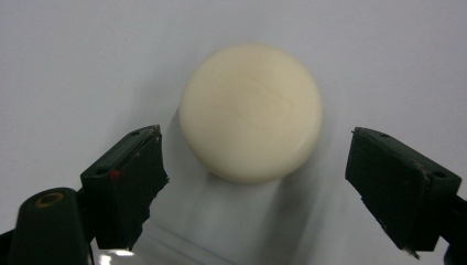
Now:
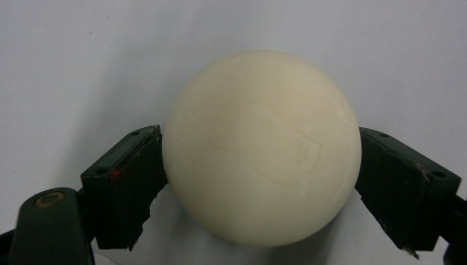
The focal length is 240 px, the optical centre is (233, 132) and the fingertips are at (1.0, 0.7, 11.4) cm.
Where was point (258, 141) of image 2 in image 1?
[247, 102]
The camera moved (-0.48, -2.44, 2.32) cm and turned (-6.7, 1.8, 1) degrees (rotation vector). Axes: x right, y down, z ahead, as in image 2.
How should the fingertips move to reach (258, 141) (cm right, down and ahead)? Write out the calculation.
Same point in image 1: (247, 102)
Lens distortion: small
Corrected for the turn = (247, 102) rotated by (6.7, -1.8, -1) degrees = (239, 73)
Shift in y = 73 − 141 = -68 px
Pixels from centre = 73 − 132 = -59 px
Depth = (focal length × move down − pixels from centre × move ahead) / shift = (240 × (-2.44) − (-59) × 2.32) / (-68) = (-585.6 − (-136.88)) / (-68) = -448.72 / (-68) = 6.6 cm
Right of the camera = (x − centre x) × depth / focal length = (258 − 233) × 6.6 / 240 = 0.7 cm
Down from the camera = (y − centre y) × depth / focal length = (141 − 132) × 6.6 / 240 = 0.2 cm
From the fingertips = (right, down, depth) − fingertips = (0.7, 0.2, 6.6) − (1.0, 0.7, 11.4) = (-0.3, -0.5, -4.8) cm
Would closing now pinch that exact spot? no
